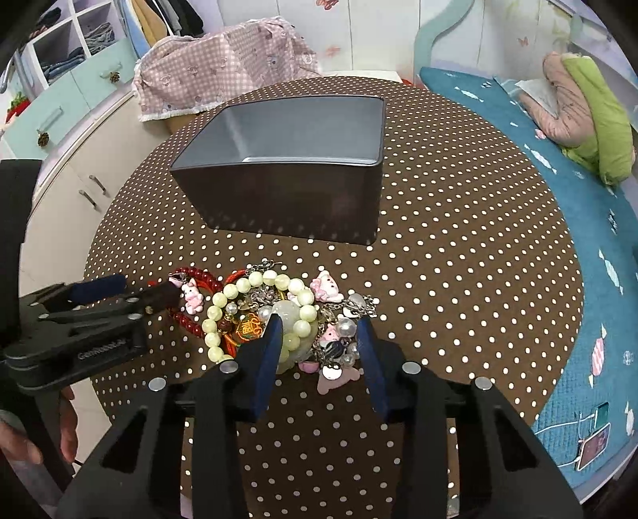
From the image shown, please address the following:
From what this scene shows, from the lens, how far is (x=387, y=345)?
89 millimetres

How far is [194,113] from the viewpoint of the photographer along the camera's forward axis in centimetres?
81.3

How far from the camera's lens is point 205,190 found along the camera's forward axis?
0.503 feet

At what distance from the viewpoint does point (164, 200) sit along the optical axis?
0.769ft

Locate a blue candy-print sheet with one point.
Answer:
(588,216)

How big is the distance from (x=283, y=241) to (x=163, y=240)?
125mm

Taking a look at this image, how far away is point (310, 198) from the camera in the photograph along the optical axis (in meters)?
0.14

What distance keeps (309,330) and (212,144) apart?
17.3 cm

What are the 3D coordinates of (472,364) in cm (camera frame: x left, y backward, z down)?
(-9.3, -11.8, 6.3)

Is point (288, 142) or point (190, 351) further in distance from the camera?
point (288, 142)

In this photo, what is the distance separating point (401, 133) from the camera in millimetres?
236

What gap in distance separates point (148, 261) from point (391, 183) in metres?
0.23

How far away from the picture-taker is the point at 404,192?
0.19 meters

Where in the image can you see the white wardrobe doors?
(359, 31)

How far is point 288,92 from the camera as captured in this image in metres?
0.34

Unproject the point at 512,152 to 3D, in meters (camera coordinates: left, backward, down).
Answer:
(-0.235, -0.209, -0.132)

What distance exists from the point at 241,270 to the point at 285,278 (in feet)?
0.14

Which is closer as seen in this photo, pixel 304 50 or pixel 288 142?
pixel 288 142

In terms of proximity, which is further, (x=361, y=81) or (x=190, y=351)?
(x=361, y=81)

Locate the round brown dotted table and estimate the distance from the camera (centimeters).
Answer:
(458, 248), 15.9 centimeters
